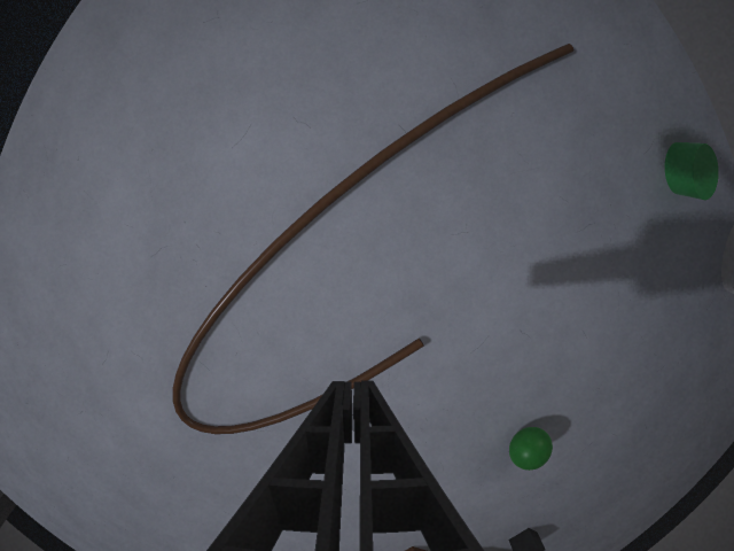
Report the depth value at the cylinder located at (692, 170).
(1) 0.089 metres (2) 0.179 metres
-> 2
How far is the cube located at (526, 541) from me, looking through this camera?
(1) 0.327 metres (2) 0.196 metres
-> 1
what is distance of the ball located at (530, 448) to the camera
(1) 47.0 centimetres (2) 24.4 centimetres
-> 2
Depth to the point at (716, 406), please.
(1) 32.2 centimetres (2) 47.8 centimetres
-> 1
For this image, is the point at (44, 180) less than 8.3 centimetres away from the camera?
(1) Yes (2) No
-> 2
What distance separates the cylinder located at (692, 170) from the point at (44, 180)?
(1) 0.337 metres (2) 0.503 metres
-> 2
